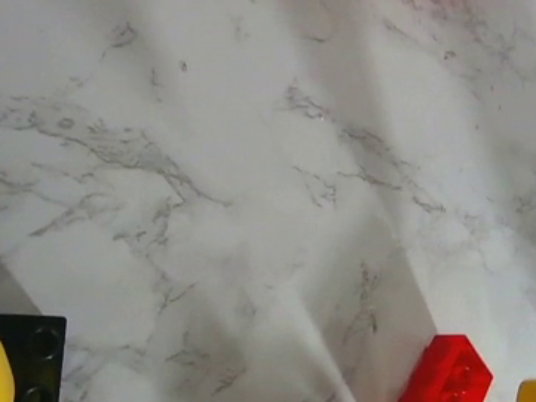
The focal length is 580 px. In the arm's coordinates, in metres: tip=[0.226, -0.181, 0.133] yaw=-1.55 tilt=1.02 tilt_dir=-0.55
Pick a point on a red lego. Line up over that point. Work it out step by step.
Red lego: at (450, 376)
Going straight down, the gripper lands at: (71, 360)
Gap right in the image ~ 0.185 m
Gap up in the image ~ -0.006 m
Image right, in the arm's axes = (cos(yaw), sin(yaw)) = (cos(-1.55), sin(-1.55)) = (0.021, -1.000)
Image up, in the arm's axes = (-sin(yaw), cos(yaw)) = (1.000, 0.021)
Move = gap right * image right + gap up * image up = 0.185 * (0.021, -1.000) + (-0.006) * (1.000, 0.021) = (-0.002, -0.185) m
New position = tip + move = (0.226, -0.181) + (-0.002, -0.185) = (0.224, -0.366) m
Length of the move = sqrt((-0.002)**2 + (-0.185)**2) = 0.185 m
Lined up before the move (within 0.02 m)? 0.185 >= 0.02, so no
